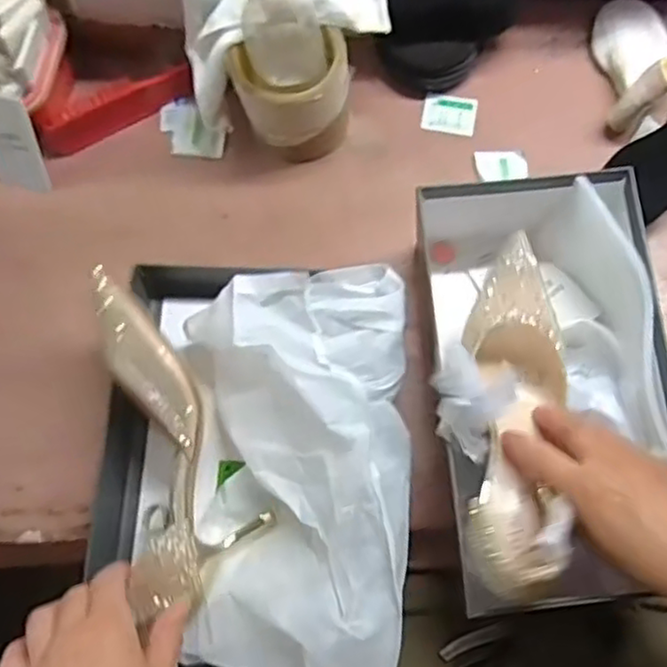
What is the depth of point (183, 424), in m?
0.46
